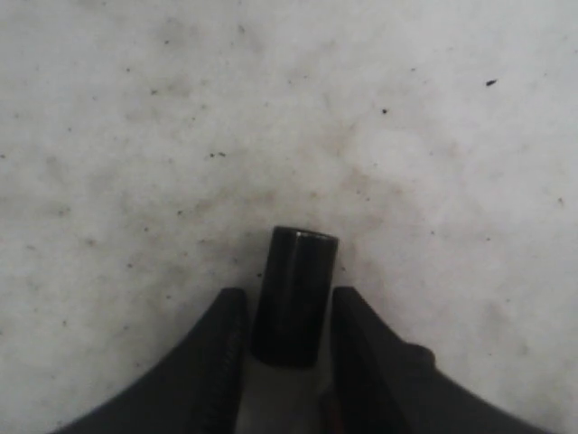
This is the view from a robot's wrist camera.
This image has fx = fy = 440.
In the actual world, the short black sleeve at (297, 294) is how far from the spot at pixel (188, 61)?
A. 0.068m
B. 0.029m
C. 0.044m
A.
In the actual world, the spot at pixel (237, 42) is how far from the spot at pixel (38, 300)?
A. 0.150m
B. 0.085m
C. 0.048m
B.
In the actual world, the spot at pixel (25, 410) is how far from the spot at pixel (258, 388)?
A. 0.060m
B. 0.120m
A.
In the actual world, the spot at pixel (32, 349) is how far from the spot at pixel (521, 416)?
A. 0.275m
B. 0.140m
B.
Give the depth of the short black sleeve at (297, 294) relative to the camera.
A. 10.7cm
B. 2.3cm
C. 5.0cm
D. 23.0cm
A.
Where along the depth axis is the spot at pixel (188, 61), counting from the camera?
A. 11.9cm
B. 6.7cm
A.
